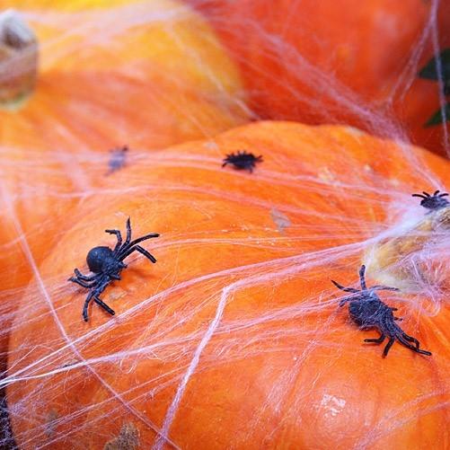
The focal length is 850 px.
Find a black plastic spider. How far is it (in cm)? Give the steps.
Pixel: (109, 266)
Edges: (83, 317), (152, 233)
Apparent size = √((152 - 83)² + (317 - 233)²) = 109 px
True size ≈ 3.5 cm
Depth = focal length · true size / apparent size = 850 · 3.5 / 109 = 27.3 cm
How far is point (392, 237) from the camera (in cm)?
29.7
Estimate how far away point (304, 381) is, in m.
0.255
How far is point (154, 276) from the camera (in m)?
0.277
